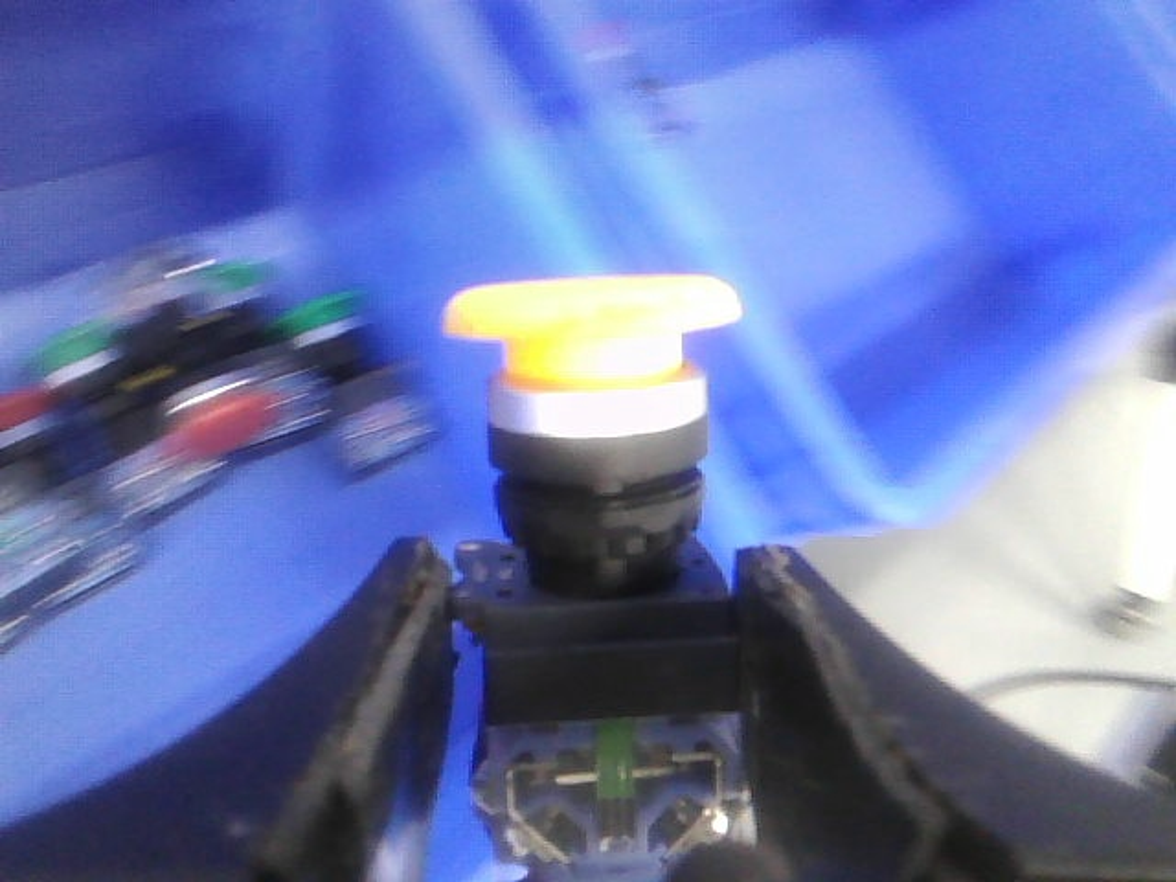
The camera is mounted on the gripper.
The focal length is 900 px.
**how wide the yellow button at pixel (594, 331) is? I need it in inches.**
0.5 inches.

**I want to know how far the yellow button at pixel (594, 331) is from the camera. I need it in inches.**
3.9 inches.

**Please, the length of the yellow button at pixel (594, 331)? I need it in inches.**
1.1 inches.

